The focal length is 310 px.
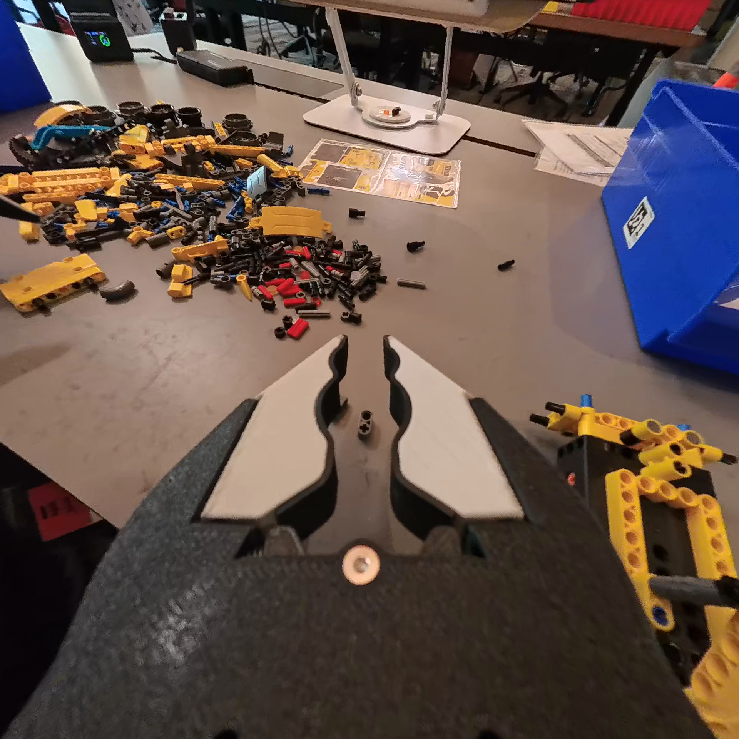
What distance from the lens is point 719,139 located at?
31.6 centimetres

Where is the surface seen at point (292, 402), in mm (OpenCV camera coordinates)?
(-23, 10, 94)

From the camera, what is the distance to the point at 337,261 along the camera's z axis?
0.865 feet

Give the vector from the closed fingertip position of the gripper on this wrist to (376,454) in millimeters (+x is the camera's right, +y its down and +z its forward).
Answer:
(4, 62, 20)

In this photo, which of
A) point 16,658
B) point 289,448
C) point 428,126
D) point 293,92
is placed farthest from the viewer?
point 293,92

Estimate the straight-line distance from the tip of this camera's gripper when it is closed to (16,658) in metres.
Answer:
0.261

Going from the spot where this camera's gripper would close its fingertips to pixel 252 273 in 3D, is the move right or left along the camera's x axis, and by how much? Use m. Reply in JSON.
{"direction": "left", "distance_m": 0.094}

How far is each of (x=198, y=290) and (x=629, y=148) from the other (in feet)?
1.509

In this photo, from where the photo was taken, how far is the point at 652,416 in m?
0.198

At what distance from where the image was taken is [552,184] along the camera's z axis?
1.278 ft

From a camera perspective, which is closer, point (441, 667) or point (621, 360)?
point (441, 667)

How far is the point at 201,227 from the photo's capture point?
276 mm

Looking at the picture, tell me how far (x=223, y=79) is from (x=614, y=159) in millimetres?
629

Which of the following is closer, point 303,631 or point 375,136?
point 303,631

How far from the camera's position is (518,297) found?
259mm

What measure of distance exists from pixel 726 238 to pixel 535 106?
3.953 m

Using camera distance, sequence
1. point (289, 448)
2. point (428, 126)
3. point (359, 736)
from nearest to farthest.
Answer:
1. point (359, 736)
2. point (289, 448)
3. point (428, 126)

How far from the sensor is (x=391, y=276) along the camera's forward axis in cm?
26.4

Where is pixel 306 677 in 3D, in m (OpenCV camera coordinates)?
(-0.008, 0.040, 0.041)

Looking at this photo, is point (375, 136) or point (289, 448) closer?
point (289, 448)

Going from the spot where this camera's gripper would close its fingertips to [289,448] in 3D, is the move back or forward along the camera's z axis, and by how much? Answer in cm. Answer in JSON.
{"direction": "back", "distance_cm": 7.4}

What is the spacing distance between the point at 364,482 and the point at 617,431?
0.129 meters

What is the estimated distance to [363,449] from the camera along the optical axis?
174 millimetres

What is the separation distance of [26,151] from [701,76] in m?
5.751

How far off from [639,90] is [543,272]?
191.5cm

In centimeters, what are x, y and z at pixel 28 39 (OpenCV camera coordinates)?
(-68.7, -66.5, 62.5)

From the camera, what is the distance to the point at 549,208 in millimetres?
351
